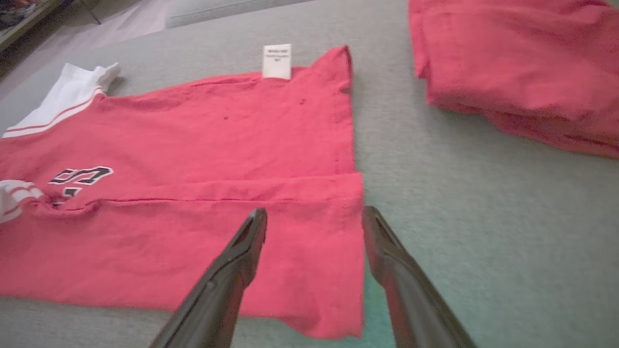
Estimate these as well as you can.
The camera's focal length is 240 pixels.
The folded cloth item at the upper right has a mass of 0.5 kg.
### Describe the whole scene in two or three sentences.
A red garment with white parts and some black-and-white lettering lies partly folded on a grey fabric surface, with a small white tag at its far edge. Another folded red cloth item sits at the upper right. Two dark gripper fingers reach in from the bottom of the view.

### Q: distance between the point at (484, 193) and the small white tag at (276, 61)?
20.2 centimeters

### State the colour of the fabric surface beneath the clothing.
The fabric surface is grey.

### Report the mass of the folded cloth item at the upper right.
The folded cloth item at the upper right has a mass of 0.5 kg.

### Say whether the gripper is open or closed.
It is open.

